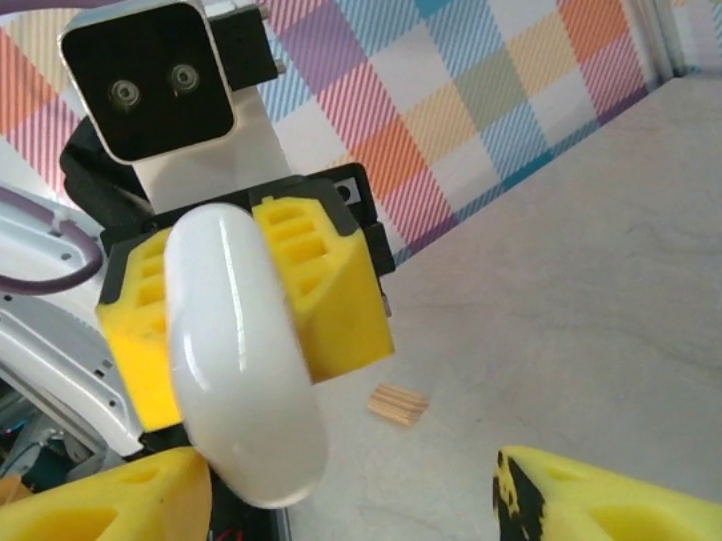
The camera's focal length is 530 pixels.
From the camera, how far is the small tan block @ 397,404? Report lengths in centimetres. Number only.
52
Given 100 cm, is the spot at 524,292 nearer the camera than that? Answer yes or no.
yes
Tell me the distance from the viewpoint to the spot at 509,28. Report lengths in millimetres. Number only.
727
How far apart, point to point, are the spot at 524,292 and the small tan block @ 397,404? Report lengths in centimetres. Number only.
18
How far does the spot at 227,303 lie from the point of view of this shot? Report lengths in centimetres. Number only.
9
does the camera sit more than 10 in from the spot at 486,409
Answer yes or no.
yes
